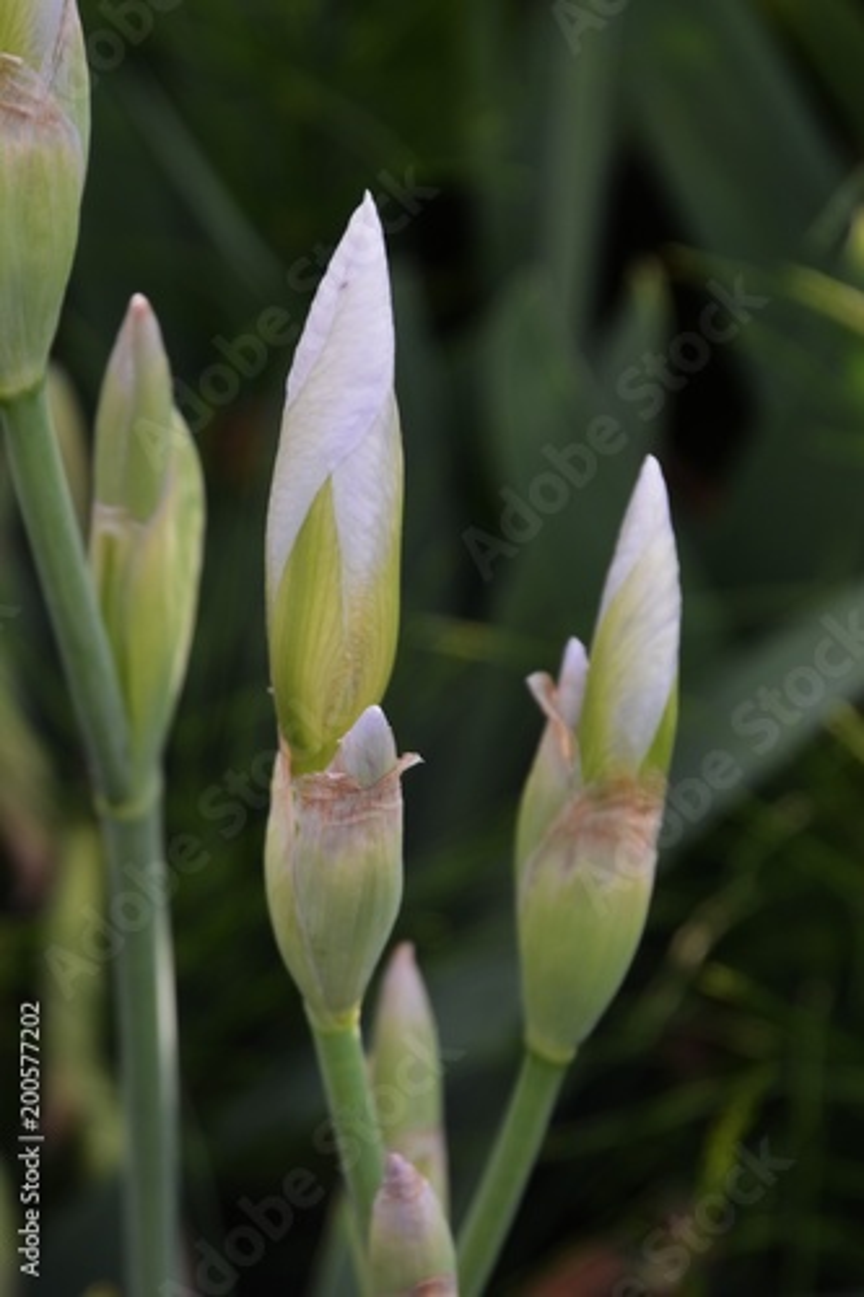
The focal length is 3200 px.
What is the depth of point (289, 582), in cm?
42.3
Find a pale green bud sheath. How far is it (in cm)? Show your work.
Pixel: (600, 787)
Edges: (548, 1057), (657, 465)
Size in the image = √((657 − 548)² + (1057 − 465)²) = 602 px
Actual size ≈ 8.6 cm
Distance from the camera = focal length × actual size / size in the image = 3200 × 8.6 / 602 = 45.7 cm
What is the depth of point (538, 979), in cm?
46.8
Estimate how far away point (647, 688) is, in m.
0.442
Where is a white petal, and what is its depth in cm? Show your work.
Pixel: (336, 387)
Edges: (268, 595), (367, 195)
Size in the image = √((367 − 268)² + (595 − 195)²) = 412 px
Actual size ≈ 5.3 cm
Distance from the camera = focal length × actual size / size in the image = 3200 × 5.3 / 412 = 41.2 cm
